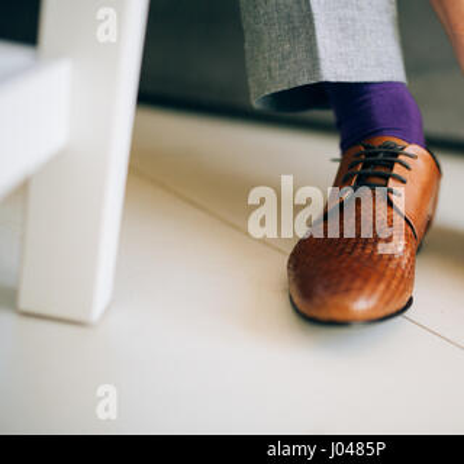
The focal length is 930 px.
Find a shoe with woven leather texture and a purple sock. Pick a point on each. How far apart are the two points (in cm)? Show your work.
Shoe with woven leather texture: pixel (360, 251), depth ≈ 74.2 cm
Purple sock: pixel (374, 112), depth ≈ 82.8 cm
Offset across the image ≈ 12.3 cm
Depth offset = 82.8 - 74.2 = 8.6 cm
Straight-line distance = sqrt(offset across the image^2 + depth offset^2) = sqrt(12.3^2 + 8.6^2) = 15.0 cm
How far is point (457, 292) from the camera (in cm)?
82.3
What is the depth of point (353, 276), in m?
0.72
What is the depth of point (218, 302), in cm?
76.1
